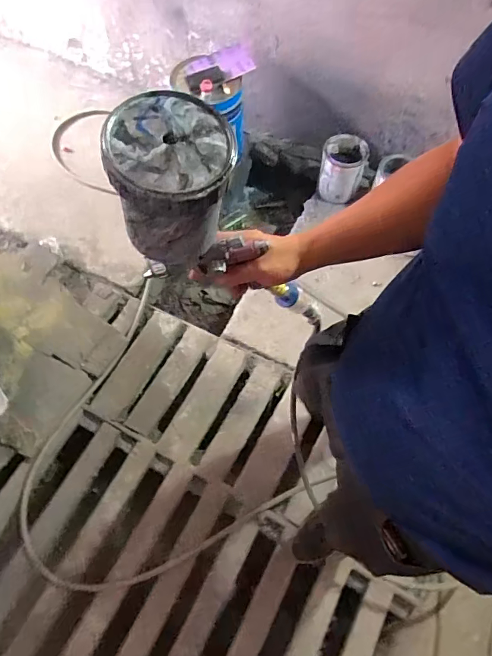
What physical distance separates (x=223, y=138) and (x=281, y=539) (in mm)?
1179

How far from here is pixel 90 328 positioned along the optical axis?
5.058 feet

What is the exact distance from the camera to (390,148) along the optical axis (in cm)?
168.8

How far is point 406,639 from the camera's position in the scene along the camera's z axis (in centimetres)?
115.0

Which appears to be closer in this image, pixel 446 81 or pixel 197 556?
pixel 197 556

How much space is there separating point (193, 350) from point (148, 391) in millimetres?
208

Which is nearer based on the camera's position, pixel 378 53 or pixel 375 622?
pixel 375 622

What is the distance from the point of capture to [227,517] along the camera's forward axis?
1.247m

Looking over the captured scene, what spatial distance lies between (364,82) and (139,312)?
1181 millimetres

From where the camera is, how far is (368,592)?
3.782 ft

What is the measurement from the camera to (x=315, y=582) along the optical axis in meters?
1.177

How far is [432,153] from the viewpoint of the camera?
0.446 metres

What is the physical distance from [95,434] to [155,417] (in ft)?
0.673

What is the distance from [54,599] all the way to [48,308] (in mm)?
935

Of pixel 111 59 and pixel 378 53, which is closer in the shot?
pixel 378 53

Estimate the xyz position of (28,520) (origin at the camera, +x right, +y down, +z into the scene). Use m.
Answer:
(-0.660, 0.584, 1.297)

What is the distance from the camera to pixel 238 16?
1648 mm

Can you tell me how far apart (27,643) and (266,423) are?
870mm

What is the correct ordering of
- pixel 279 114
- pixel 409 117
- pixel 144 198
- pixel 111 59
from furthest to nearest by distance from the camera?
pixel 111 59 → pixel 279 114 → pixel 409 117 → pixel 144 198

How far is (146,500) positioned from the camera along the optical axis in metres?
1.279

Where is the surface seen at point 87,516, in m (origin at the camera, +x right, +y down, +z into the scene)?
(-0.493, 0.584, 1.324)

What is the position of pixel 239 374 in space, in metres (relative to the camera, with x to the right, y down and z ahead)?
(-0.021, 0.155, 1.432)

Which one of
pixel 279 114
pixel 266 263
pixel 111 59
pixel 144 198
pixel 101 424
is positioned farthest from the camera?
pixel 111 59
